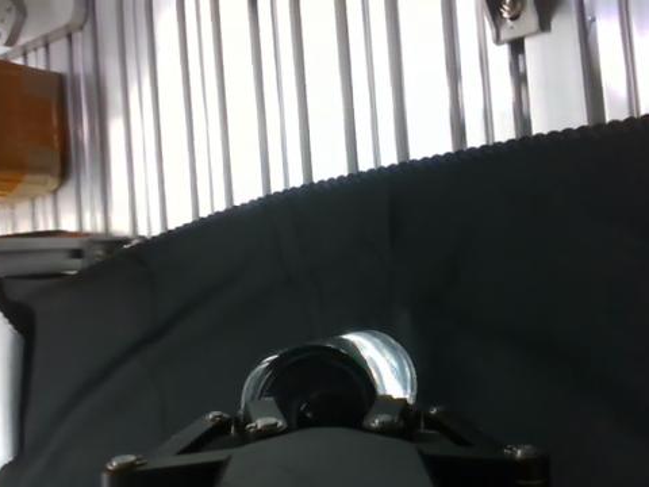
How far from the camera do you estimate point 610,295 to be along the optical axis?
0.330m

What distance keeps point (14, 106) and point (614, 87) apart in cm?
51.2

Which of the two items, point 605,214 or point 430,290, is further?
point 430,290

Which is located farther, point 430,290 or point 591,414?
point 430,290

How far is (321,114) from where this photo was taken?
1.448 feet

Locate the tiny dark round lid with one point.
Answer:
(310, 392)

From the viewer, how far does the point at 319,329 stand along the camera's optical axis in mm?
439

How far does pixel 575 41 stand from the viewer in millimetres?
342

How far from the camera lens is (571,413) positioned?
13.48 inches

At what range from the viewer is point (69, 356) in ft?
1.991

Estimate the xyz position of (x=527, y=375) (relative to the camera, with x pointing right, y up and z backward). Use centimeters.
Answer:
(11.9, -7.7, -35.6)

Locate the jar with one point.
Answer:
[364, 355]

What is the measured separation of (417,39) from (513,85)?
7.4 cm

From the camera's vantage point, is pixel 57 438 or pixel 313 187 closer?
pixel 313 187

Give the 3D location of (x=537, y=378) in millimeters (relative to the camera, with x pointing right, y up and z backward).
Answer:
(123, -78, -353)

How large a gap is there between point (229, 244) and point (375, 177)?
0.459ft

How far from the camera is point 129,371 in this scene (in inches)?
21.94

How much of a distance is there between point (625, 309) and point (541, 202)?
0.240 feet

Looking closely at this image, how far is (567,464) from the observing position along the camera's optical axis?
344 millimetres
